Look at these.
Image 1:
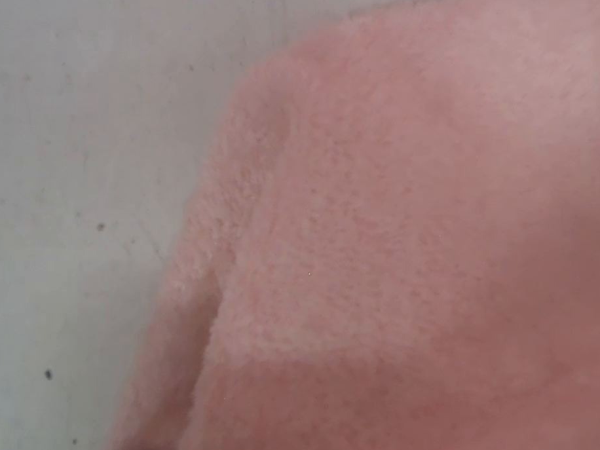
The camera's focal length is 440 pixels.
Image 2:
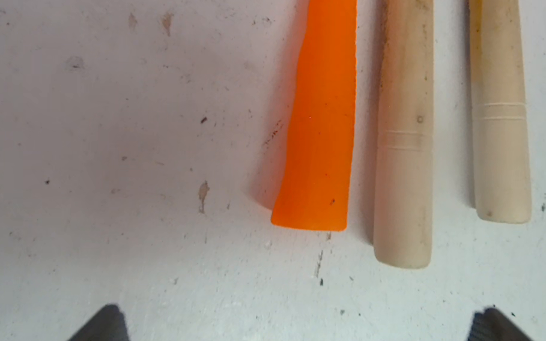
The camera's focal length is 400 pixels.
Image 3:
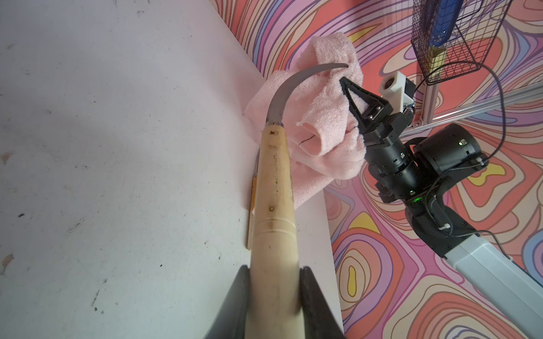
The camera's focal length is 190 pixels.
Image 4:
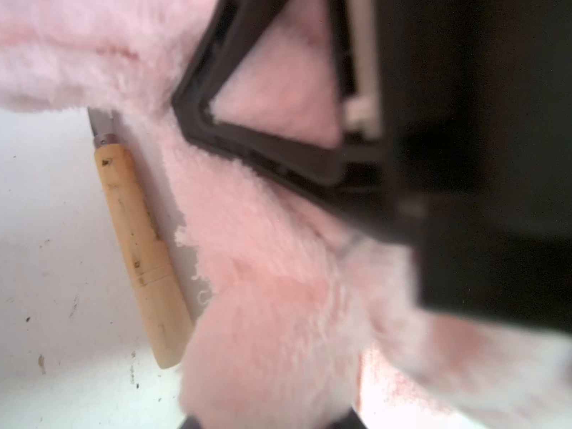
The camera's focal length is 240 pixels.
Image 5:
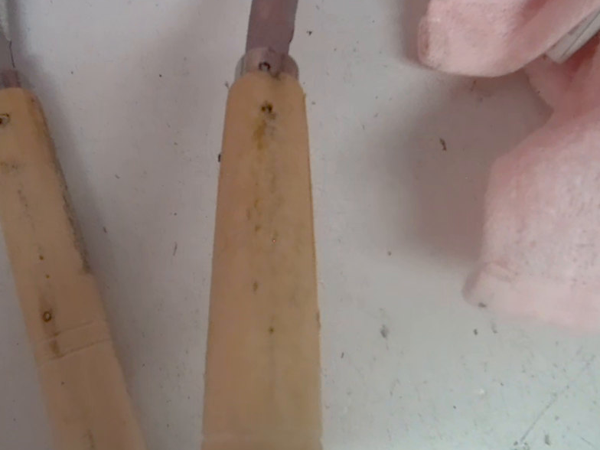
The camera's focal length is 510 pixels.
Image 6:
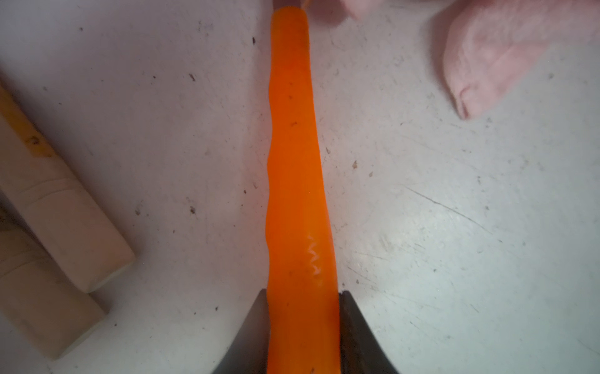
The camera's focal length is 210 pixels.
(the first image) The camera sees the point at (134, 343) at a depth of 4.4 inches.
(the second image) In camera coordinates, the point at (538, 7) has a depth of 8.1 inches.
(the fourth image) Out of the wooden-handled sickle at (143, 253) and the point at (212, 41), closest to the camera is the point at (212, 41).
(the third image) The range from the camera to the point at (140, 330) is 6.7 inches.
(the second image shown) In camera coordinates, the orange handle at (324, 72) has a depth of 6.1 inches.
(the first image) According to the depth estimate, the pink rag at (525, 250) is 3.6 inches from the camera.
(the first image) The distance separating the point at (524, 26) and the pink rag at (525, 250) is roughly 2.1 inches.
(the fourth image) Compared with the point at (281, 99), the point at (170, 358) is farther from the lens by 2.7 inches.
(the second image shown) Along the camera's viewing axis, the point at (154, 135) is 6.0 inches out.
